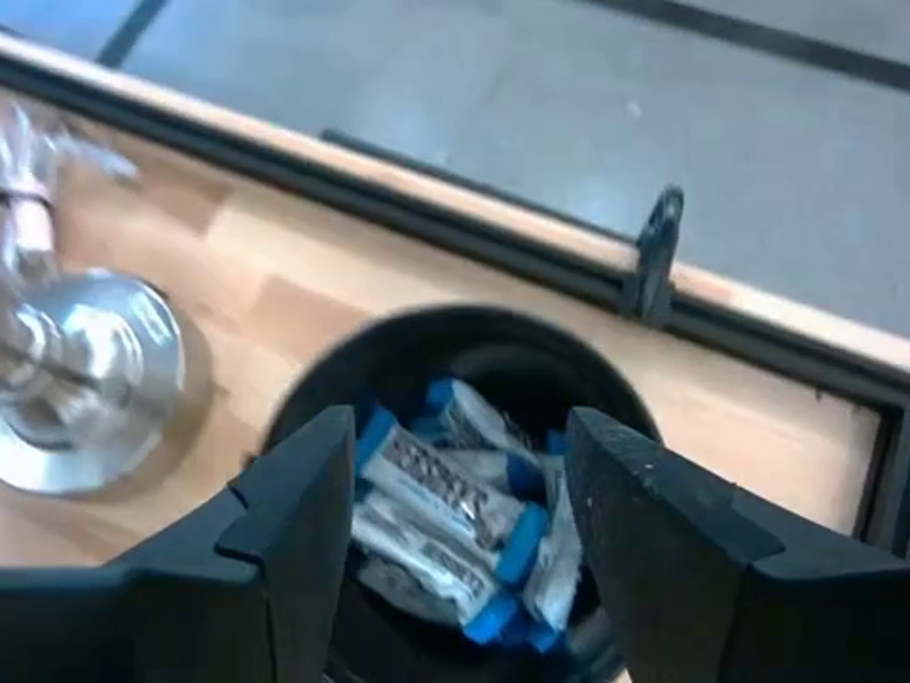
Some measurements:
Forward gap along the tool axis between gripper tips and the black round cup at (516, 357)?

0.155 m

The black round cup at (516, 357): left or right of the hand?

right

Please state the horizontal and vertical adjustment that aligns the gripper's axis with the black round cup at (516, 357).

right 0.032 m, down 0.048 m

